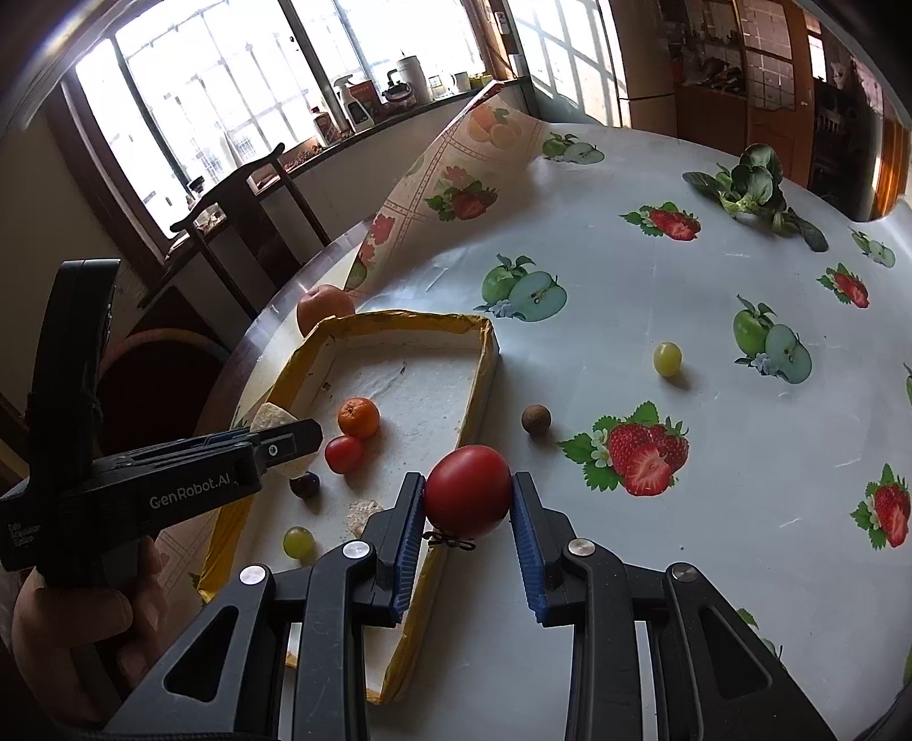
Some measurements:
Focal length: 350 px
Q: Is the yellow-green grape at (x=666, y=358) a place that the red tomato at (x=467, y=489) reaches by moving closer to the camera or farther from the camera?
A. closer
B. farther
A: B. farther
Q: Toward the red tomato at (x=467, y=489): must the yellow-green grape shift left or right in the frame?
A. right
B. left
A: B. left
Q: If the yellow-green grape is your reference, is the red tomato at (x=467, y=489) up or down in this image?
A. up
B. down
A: B. down
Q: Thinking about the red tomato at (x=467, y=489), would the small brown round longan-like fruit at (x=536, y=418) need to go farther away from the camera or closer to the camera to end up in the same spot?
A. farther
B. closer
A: B. closer
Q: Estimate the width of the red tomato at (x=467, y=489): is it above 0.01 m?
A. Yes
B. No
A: A. Yes
